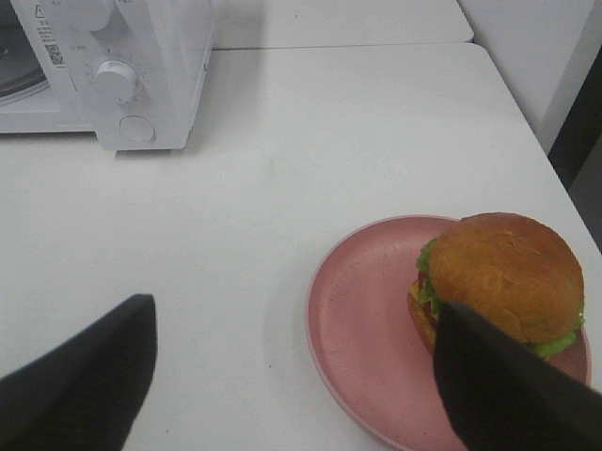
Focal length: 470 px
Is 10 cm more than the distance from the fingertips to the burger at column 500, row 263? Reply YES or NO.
NO
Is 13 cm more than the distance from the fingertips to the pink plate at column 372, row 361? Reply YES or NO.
NO
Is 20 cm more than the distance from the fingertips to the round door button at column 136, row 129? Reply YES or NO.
NO
